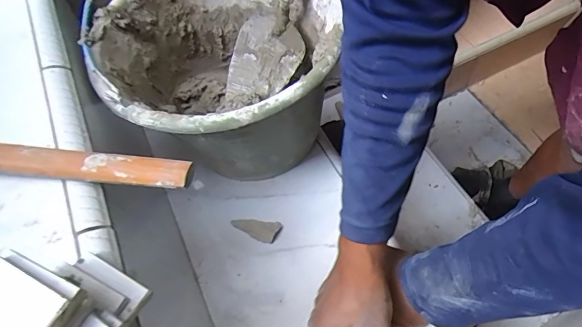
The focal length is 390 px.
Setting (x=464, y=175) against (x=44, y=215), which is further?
(x=464, y=175)

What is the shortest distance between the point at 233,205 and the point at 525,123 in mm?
971

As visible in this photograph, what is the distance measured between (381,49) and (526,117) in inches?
40.55

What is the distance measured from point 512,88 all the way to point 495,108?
0.100 m

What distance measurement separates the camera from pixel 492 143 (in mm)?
1101

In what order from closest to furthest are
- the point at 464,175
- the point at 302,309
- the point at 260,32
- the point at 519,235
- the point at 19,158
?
the point at 519,235
the point at 19,158
the point at 302,309
the point at 260,32
the point at 464,175

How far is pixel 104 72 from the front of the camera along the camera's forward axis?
0.477 m

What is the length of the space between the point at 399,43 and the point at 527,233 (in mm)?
181

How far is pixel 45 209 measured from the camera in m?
0.346

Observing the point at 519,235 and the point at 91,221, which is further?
the point at 91,221

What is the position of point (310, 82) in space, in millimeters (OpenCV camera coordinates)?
(24, -86, 415)

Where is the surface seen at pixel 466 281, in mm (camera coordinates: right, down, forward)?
(143, 96, 299)

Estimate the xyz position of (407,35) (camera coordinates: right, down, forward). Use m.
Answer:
(0.100, -0.109, 0.318)

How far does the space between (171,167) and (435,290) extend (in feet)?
0.831

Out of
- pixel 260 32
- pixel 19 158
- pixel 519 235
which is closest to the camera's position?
pixel 519 235

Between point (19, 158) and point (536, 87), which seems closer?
point (19, 158)

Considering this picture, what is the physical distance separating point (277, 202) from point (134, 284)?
12.05 inches

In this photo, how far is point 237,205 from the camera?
0.583 meters

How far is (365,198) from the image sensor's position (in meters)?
0.362

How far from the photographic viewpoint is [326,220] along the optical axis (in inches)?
21.84

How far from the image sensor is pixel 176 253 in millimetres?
642

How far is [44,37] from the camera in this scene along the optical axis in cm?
46.4

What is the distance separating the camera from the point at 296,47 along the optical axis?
557 millimetres
